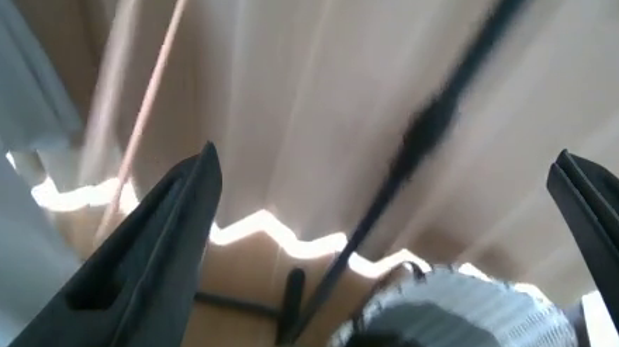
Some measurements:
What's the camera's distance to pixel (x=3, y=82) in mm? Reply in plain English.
Close to 650 millimeters.
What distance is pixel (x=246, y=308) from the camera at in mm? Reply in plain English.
Somewhere near 1010 millimeters.
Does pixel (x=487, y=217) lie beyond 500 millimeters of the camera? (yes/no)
yes
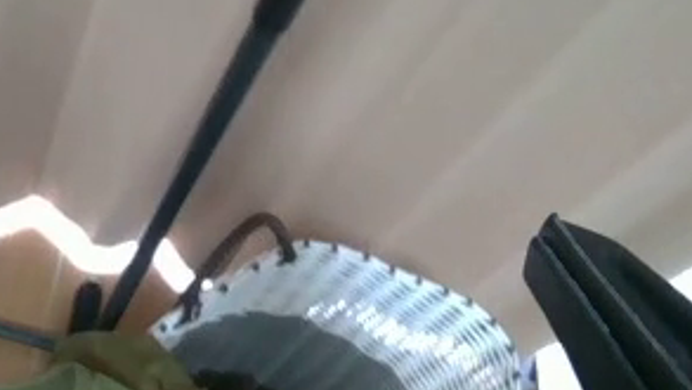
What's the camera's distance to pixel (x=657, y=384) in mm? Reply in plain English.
Close to 129 millimeters.
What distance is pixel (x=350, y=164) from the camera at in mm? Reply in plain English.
Somewhere near 1034 millimeters.
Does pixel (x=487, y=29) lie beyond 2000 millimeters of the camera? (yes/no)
no
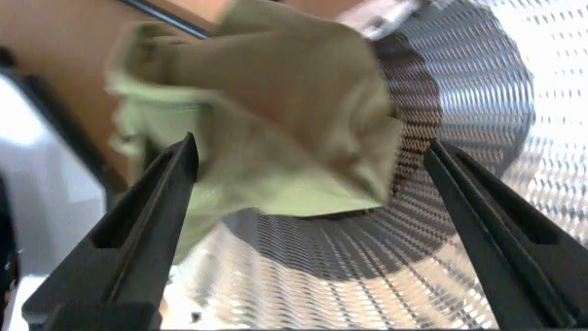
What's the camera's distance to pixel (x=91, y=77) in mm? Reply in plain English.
Close to 530 millimeters.
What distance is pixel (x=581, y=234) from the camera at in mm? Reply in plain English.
Somewhere near 360 millimeters.
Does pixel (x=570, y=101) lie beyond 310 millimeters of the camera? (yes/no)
yes
